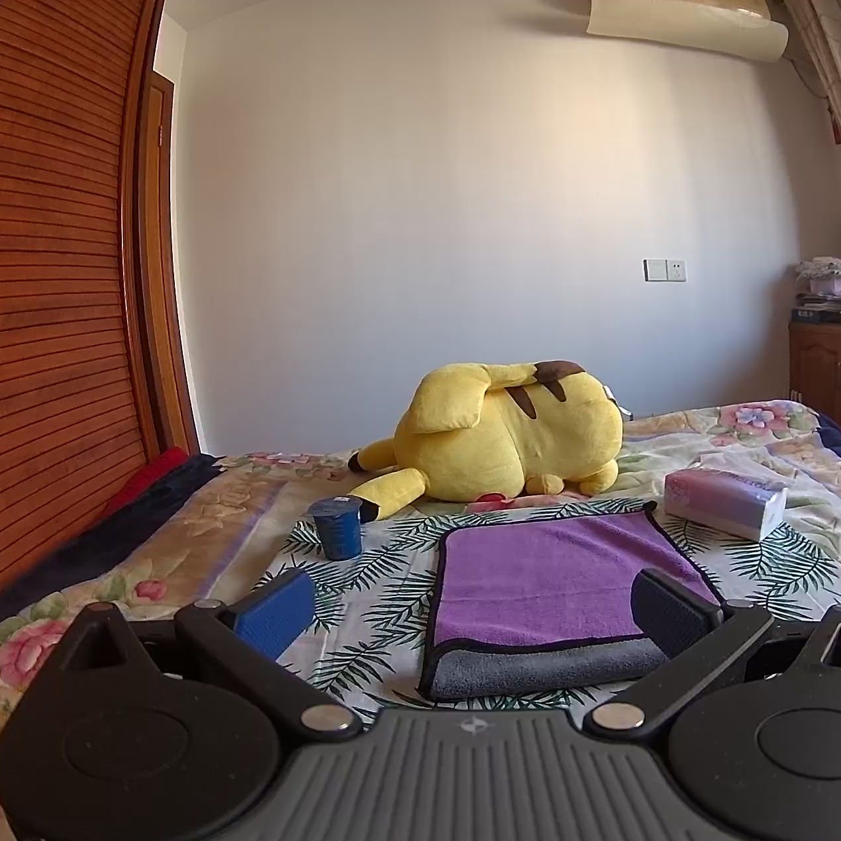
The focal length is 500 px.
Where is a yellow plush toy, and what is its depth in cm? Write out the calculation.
Position in the image: (477, 432)
Edge pixels: (476, 364), (491, 492)
Size in pixels = sqrt((491 - 476)^2 + (492 - 364)^2) = 129 px
Physical size: about 20.8 cm
Distance from the camera = focal length * physical size / size in pixels = 500 * 20.8 / 129 = 80.6 cm
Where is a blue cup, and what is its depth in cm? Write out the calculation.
Position in the image: (337, 515)
Edge pixels: (334, 497), (335, 560)
Size in pixels = sqrt((335 - 334)^2 + (560 - 497)^2) = 63 px
Physical size: about 7.8 cm
Distance from the camera = focal length * physical size / size in pixels = 500 * 7.8 / 63 = 61.9 cm
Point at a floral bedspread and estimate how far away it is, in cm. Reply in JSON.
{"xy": [241, 527], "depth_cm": 68.1}
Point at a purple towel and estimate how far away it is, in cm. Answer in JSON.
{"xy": [532, 599], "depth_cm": 46.8}
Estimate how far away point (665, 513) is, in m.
0.634
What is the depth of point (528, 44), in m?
1.394
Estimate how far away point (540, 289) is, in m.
1.682
